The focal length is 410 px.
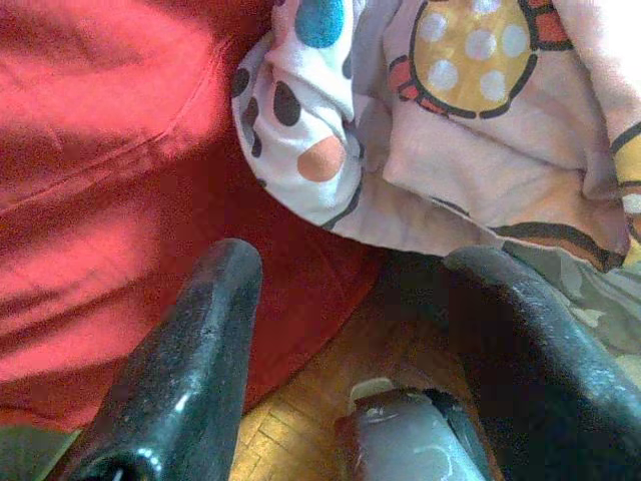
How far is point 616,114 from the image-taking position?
0.169 m

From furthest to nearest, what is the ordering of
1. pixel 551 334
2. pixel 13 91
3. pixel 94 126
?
pixel 94 126 > pixel 13 91 > pixel 551 334

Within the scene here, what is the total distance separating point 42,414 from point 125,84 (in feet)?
0.780

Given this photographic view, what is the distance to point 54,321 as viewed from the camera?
0.680 ft

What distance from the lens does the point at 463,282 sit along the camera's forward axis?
0.298 feet

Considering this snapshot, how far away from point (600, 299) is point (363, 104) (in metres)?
0.233

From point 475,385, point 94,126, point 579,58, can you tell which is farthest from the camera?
point 579,58

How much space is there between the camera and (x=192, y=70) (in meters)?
0.183

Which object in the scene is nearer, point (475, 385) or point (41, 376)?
point (475, 385)

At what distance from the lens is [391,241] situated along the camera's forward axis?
0.913ft

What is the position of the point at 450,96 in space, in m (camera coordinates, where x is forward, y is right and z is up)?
(0.199, 0.064, 0.071)

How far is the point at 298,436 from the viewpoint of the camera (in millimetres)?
527

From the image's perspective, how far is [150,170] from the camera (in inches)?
7.51

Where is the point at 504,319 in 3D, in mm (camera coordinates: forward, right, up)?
(71, 33, -14)

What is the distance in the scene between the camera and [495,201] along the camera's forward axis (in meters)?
0.218

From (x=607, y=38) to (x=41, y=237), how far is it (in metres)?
0.251

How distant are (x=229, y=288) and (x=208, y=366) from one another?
0.75 inches

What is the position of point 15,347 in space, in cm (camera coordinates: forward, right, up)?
(20.0, -15.3, -5.4)

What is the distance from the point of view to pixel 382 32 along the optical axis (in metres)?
0.217

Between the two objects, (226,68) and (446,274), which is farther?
(226,68)

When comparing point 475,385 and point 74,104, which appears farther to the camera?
point 74,104

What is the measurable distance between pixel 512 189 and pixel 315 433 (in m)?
0.436

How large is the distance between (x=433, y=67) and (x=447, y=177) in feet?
0.187
